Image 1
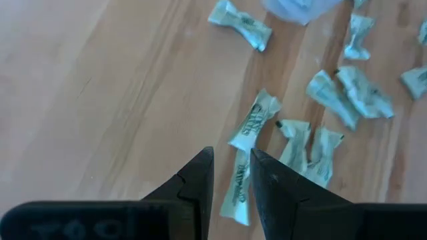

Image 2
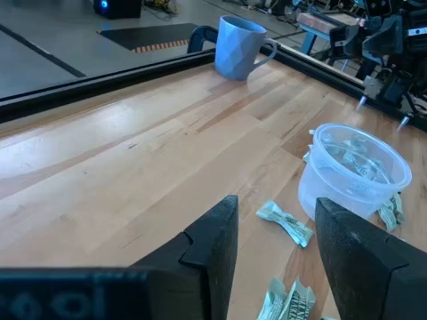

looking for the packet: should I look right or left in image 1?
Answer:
right
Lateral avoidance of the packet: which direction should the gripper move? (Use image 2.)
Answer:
left
